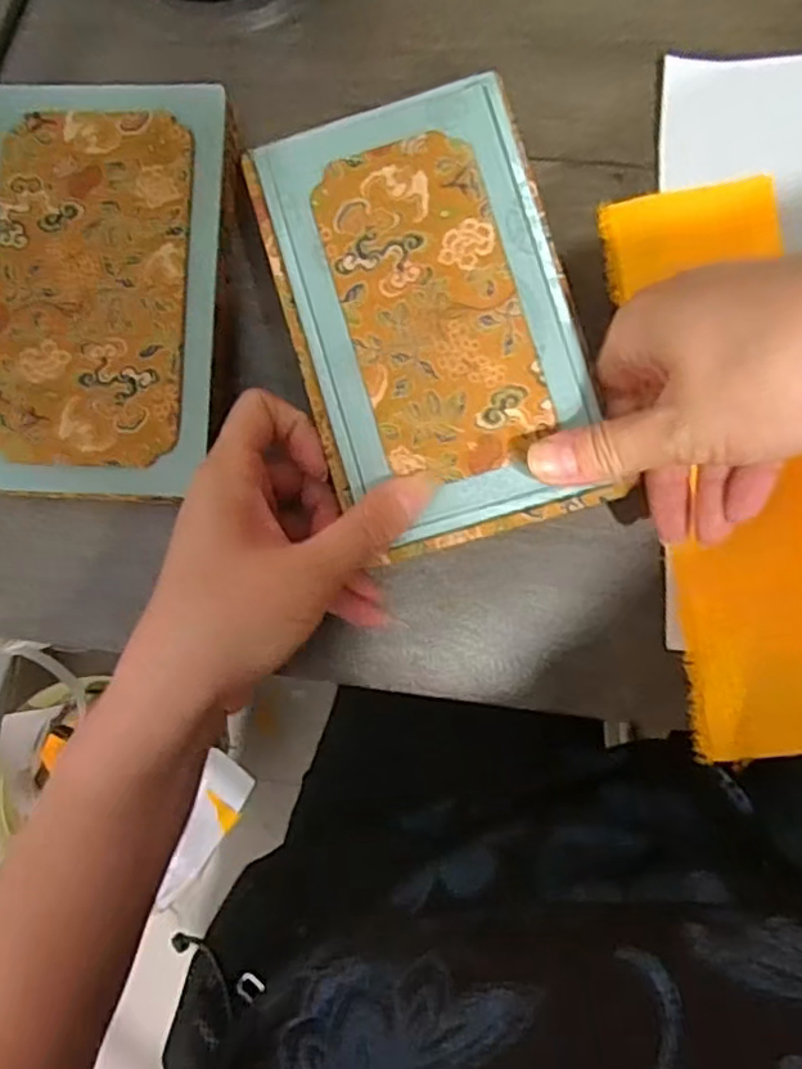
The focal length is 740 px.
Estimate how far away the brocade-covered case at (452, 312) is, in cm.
29.3
